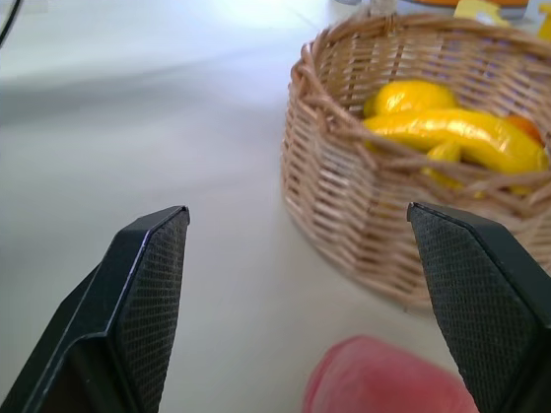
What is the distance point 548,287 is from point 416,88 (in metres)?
0.271

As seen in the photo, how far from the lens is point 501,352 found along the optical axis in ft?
0.219

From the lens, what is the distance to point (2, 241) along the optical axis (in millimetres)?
244

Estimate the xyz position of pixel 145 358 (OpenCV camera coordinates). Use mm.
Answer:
(-23, 26, 67)

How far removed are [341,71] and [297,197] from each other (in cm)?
12.4

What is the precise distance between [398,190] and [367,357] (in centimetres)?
7.4

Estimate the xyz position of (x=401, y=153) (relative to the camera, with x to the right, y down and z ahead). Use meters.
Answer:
(0.055, -0.023, 0.172)

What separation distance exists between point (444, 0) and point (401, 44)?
37.2 centimetres

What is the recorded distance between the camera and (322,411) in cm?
14.7

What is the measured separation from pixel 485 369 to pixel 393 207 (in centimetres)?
12.0

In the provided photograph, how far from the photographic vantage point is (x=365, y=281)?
226 mm

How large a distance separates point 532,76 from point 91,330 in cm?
33.1

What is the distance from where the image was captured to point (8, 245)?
9.53 inches

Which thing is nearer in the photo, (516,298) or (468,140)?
(516,298)

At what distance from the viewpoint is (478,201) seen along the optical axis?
0.168 metres

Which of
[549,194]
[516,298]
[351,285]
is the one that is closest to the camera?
[516,298]

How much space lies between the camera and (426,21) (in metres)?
0.292

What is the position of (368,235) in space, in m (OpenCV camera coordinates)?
(0.049, 0.015, 0.207)

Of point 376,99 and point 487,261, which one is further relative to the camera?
point 376,99

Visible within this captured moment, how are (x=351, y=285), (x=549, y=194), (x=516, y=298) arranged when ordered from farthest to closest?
(x=351, y=285) > (x=549, y=194) > (x=516, y=298)

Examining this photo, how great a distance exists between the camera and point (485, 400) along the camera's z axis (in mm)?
71

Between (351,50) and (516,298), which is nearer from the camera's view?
(516,298)

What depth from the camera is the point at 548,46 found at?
0.842 ft
